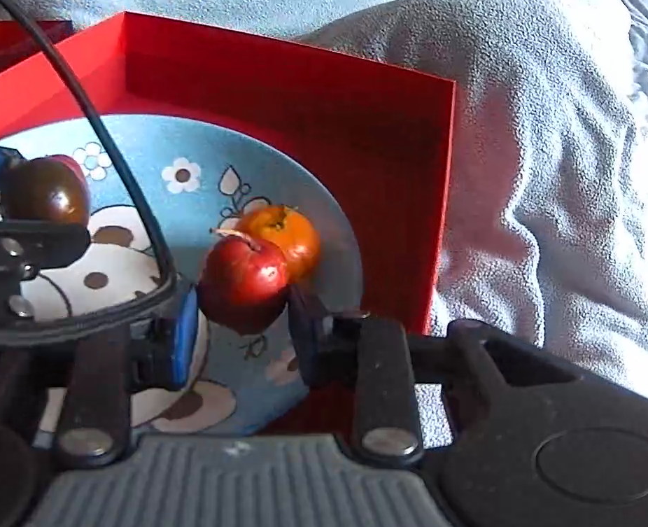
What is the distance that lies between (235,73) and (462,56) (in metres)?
0.152

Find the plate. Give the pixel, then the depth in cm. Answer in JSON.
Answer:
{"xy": [175, 162], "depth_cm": 27.1}

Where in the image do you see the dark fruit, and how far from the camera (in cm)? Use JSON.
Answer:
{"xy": [50, 190], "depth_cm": 16.9}

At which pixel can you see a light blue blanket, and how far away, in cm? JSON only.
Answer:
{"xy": [546, 127], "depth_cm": 30.0}

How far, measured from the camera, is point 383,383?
7.8 cm

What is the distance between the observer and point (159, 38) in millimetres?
323

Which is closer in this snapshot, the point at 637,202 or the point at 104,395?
the point at 104,395

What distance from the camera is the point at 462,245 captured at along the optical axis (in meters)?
0.321

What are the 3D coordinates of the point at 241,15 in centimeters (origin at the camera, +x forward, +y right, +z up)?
(44.6, -7.4, 23.1)

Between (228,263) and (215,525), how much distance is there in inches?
3.58

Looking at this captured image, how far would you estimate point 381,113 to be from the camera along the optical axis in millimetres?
319

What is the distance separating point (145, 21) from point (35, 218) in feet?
0.694

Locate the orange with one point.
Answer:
(287,236)

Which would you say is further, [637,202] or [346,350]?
[637,202]

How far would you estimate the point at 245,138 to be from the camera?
0.889 feet

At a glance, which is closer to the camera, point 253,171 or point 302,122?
point 253,171

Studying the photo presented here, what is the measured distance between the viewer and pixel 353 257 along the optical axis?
0.214m

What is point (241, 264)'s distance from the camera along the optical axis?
134mm

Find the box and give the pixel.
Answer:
(441, 183)

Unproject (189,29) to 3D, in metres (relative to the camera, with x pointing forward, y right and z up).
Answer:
(0.312, -0.087, 0.154)

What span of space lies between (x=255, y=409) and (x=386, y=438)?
0.112 m

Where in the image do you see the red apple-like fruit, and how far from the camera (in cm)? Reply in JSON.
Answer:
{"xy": [245, 285], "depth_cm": 13.3}

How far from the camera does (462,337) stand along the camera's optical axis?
0.303 ft
